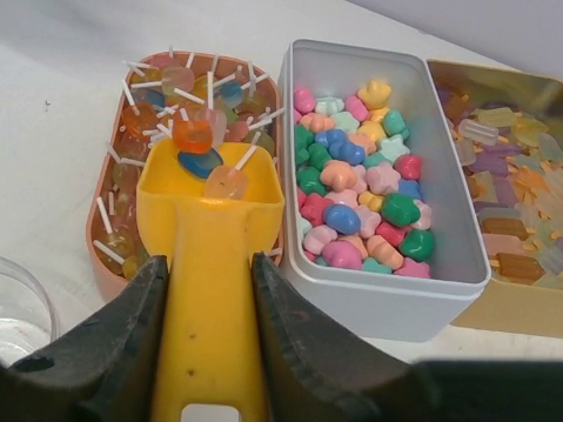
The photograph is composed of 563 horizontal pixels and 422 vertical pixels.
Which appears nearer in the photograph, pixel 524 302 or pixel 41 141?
pixel 524 302

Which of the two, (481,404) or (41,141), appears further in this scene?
(41,141)

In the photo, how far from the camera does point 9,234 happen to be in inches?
11.05

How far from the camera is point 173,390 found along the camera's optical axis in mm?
97

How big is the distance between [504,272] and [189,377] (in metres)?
0.270

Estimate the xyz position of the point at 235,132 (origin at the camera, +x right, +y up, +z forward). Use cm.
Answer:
(-2.9, 4.8, 30.7)

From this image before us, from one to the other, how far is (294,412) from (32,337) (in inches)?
9.00

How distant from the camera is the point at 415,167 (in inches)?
13.86

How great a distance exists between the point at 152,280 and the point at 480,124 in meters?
0.334

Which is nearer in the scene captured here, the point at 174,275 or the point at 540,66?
the point at 174,275

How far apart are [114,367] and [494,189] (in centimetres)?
33.7

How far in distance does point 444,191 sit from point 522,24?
23.8 cm

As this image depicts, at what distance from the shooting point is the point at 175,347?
0.105 meters

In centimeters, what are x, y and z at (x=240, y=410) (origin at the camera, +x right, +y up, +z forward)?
(-0.8, -3.8, 9.6)

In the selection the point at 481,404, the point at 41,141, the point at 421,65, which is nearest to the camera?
the point at 481,404

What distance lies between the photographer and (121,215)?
0.266 meters

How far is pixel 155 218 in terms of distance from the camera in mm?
164

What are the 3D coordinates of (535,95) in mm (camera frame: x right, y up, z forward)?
(192, 88, 414)

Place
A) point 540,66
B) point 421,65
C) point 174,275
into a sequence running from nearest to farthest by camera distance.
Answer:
point 174,275 < point 421,65 < point 540,66

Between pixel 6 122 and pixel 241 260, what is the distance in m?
0.277

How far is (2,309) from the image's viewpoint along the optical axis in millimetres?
254

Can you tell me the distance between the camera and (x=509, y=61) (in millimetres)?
494

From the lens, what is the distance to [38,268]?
0.273m
